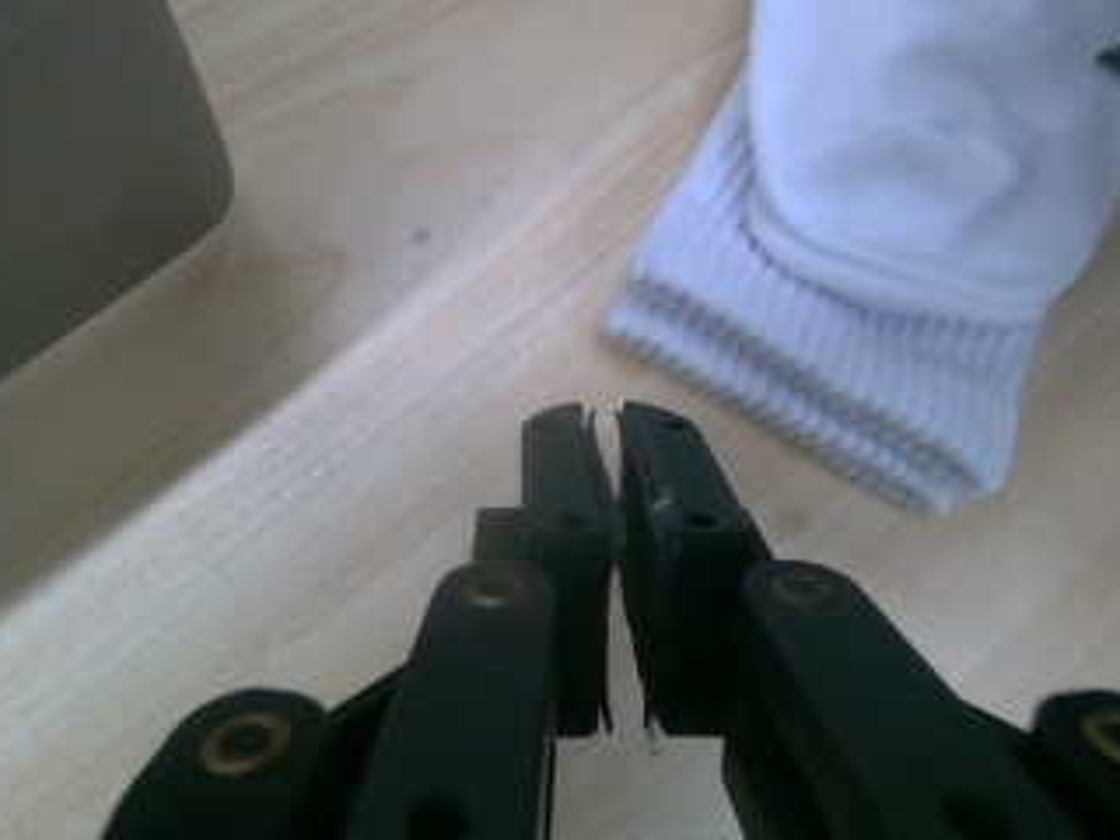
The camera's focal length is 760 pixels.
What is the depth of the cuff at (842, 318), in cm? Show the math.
Actual size: about 7.5 cm
Endpoints: (665, 209), (1017, 426)
Size in pixels = sqrt((1017 - 665)^2 + (426 - 209)^2) = 414 px
Depth = focal length * actual size / size in pixels = 760 * 7.5 / 414 = 13.8 cm
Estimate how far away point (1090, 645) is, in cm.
14.5
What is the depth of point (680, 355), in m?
0.137
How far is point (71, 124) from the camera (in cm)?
8.5
